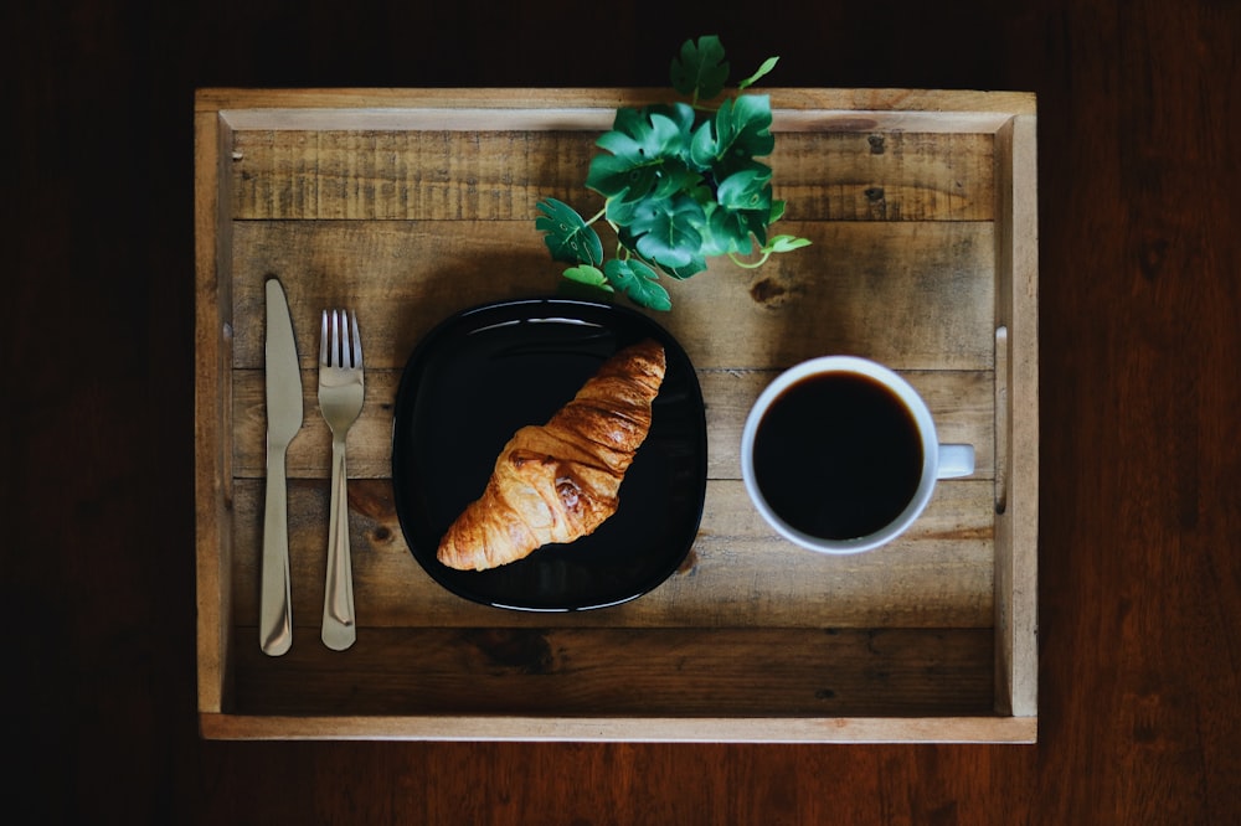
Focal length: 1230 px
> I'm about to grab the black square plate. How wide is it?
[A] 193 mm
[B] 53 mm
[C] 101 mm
A
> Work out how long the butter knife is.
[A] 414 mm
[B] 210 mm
B
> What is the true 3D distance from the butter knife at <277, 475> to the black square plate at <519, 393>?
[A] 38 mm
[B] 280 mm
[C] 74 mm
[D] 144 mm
D
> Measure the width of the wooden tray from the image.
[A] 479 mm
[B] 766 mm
A
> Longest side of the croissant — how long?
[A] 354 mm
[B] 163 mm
B
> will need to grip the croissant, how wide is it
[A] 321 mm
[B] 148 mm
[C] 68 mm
C
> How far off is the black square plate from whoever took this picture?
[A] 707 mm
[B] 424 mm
A
